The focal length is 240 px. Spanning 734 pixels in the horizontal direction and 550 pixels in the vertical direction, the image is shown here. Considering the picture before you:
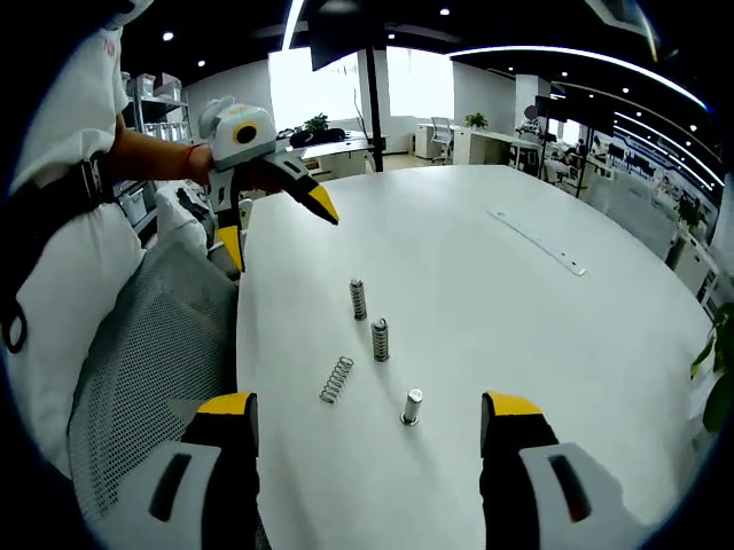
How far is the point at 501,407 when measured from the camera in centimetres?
8.7

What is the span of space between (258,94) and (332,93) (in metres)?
1.356

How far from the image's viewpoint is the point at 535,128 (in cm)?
267.9

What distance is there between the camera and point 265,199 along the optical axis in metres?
0.726

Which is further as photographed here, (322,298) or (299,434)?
(322,298)

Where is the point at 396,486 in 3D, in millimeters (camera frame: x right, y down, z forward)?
(22, 171, 152)

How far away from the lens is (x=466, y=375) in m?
0.233

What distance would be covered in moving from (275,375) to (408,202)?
51.5 cm

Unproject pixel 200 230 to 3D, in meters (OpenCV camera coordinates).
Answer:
(-0.717, -0.227, 0.818)

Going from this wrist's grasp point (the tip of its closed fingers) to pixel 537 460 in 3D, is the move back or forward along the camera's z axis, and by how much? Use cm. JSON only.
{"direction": "back", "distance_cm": 7.6}

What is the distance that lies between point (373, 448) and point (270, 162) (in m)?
0.322

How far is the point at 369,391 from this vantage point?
22.9 centimetres

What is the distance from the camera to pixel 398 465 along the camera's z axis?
167 millimetres

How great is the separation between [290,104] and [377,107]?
3819mm

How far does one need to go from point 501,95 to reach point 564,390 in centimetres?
689.3

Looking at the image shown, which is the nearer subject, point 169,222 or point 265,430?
point 265,430

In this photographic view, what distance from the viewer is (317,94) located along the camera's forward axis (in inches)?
130.61

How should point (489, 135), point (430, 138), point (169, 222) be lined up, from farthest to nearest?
point (430, 138) > point (489, 135) > point (169, 222)

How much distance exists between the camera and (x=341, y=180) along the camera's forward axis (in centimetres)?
79.8

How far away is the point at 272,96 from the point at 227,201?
4652 mm

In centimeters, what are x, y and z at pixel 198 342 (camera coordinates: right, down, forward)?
(-22.4, 7.5, 25.3)

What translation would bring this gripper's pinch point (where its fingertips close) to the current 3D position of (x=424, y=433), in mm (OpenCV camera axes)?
(46, 75, 64)

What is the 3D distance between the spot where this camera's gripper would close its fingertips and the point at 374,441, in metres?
0.102

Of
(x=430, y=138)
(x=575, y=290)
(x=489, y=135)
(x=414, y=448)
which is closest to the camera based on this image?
(x=414, y=448)

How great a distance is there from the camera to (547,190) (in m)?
0.720

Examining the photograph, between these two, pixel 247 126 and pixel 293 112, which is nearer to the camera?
pixel 247 126

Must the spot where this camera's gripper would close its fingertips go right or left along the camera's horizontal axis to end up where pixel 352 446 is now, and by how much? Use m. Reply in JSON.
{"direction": "left", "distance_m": 0.020}
